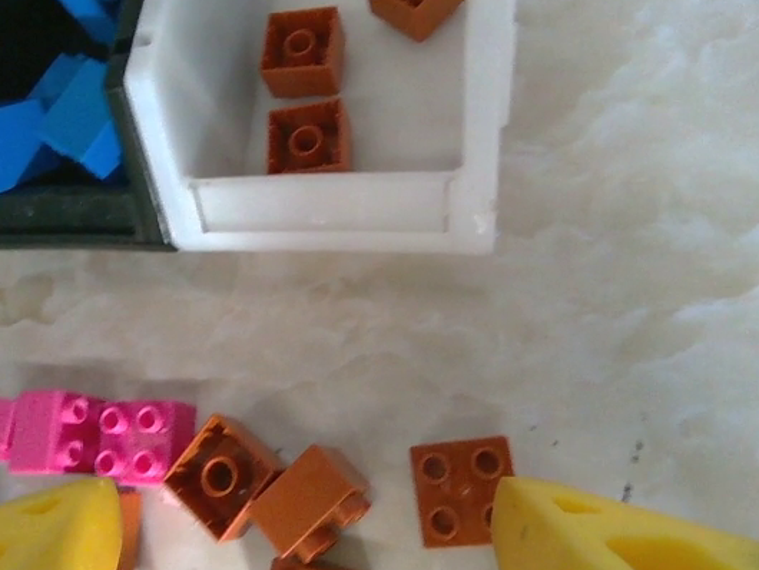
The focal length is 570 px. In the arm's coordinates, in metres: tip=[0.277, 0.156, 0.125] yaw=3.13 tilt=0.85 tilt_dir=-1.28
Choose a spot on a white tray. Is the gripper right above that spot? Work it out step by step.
White tray: pixel (332, 202)
Going straight down, the gripper lands at: (410, 500)
Error right in the picture ≈ -0.015 m
Error up in the picture ≈ 0.098 m
Picture right, in the arm's axes = (cos(yaw), sin(yaw)) = (cos(3.13), sin(3.13)) = (-1.000, 0.012)
Picture up, in the arm's axes = (-sin(yaw), cos(yaw)) = (-0.012, -1.000)
Move = error right × picture right + error up × picture up = -0.015 × (-1.000, 0.012) + 0.098 × (-0.012, -1.000) = (0.014, -0.098) m
New position = tip + move = (0.277, 0.156) + (0.014, -0.098) = (0.291, 0.058) m
Length of the move = √(0.014² + (-0.098)²) = 0.099 m
Lined up (within 0.02 m)? 0.099 ≥ 0.02, so no
